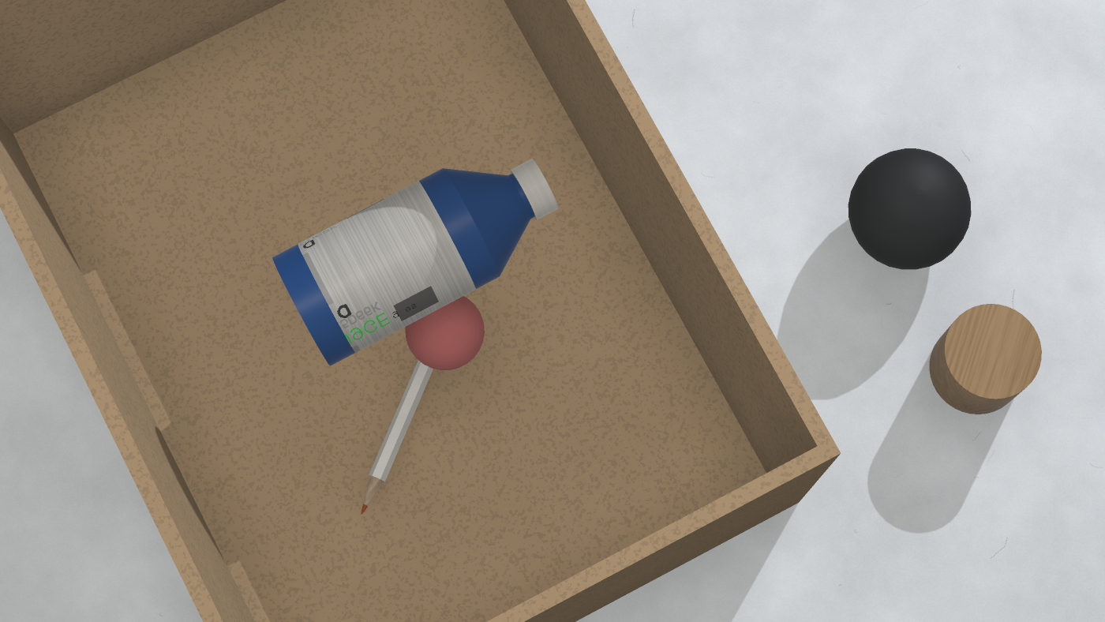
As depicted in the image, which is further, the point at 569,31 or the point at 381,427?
the point at 381,427

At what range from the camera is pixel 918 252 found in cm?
116.1

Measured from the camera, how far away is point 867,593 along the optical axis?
46.04 inches

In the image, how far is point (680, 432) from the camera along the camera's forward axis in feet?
3.89

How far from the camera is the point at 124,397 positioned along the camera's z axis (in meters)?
1.08

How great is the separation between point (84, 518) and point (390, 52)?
12.34 inches

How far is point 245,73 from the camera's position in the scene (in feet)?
4.04

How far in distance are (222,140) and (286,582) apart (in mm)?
254

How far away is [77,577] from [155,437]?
0.326 ft

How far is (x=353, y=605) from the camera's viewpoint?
1.16 meters

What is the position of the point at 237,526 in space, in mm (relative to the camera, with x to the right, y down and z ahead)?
(-171, 118, 1173)

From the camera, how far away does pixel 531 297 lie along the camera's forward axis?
3.944 ft

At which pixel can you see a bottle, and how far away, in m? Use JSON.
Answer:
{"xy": [410, 254], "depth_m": 1.103}

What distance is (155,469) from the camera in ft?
3.43

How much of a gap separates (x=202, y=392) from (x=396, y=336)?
111 mm

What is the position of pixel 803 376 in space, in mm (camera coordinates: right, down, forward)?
(139, 36, 1196)

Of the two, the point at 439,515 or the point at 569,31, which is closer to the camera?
the point at 569,31

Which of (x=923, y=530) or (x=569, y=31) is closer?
(x=569, y=31)
